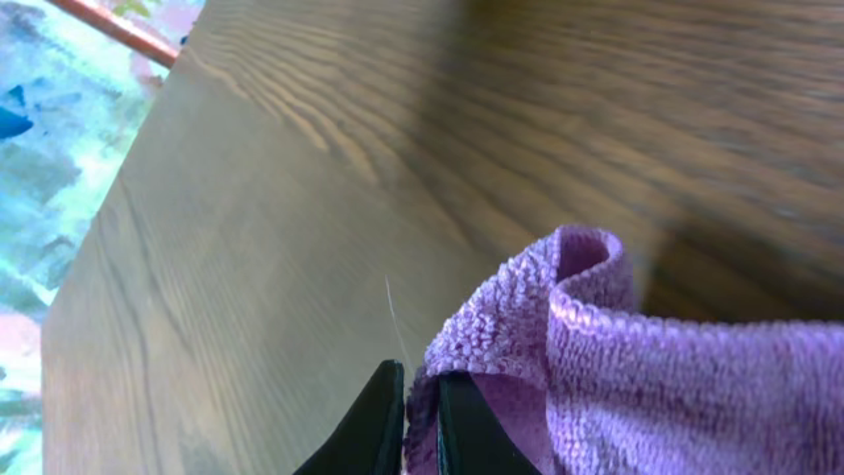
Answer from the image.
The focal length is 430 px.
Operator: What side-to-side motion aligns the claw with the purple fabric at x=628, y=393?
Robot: Right 4.5 cm
